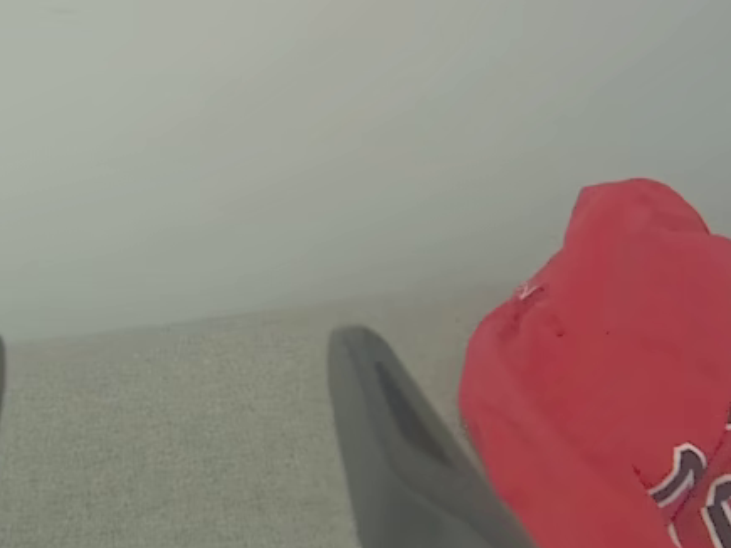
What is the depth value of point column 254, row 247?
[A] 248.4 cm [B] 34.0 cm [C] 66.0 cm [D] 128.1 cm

C

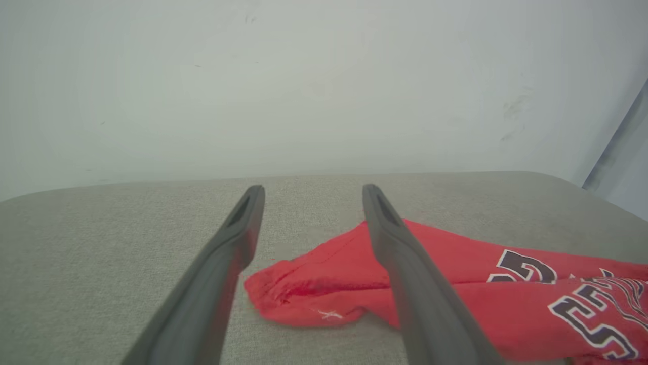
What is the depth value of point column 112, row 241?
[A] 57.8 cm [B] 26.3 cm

B

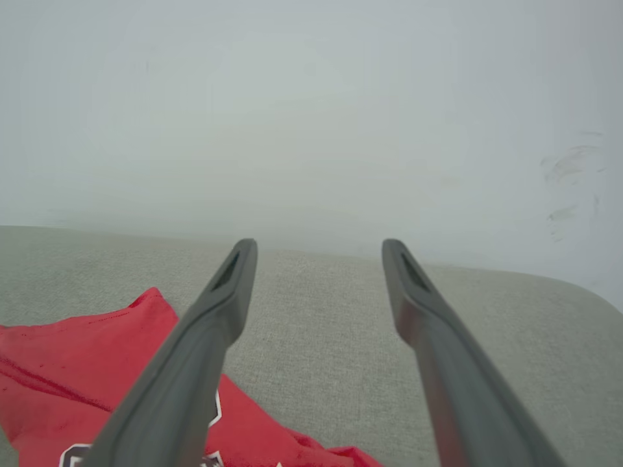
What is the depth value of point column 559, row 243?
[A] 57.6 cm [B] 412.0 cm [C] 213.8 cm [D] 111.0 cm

A

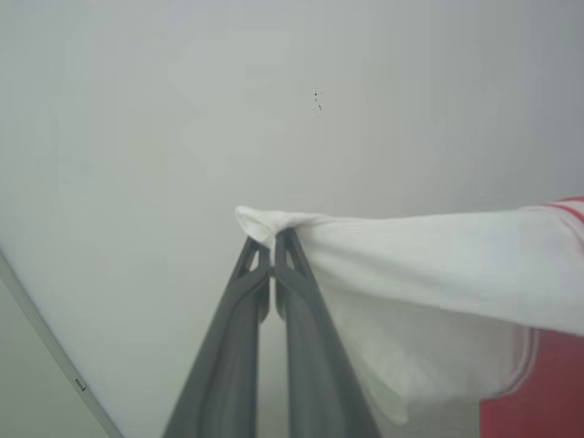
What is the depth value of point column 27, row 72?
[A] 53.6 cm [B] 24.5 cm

A

